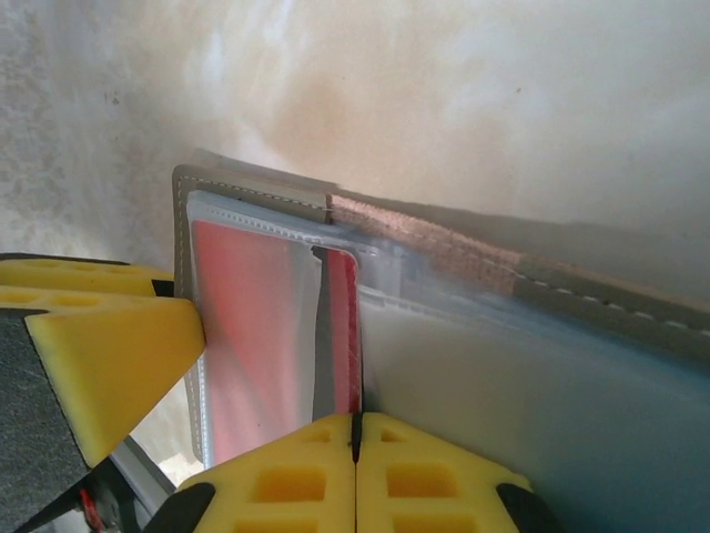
[request] Should the gripper go up or down in the onboard camera view so it's aimed squarely at the red card @ [346, 333]?
[reply] up
[request] How far across, left or right, is the red card @ [346, 333] from the jaws? (Unit: cm)
[reply] left: 0.2
[request] Along the approach direction, how far must the gripper still advance to reach the red card @ [346, 333]? (Unit: cm)
[reply] 0.6
